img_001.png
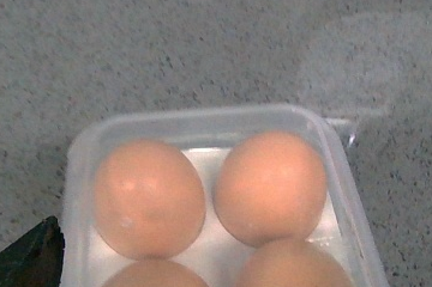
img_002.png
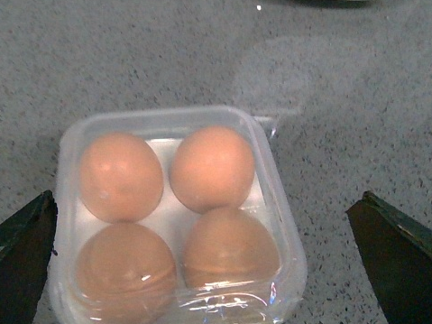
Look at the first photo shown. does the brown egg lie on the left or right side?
left
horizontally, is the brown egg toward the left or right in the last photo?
left
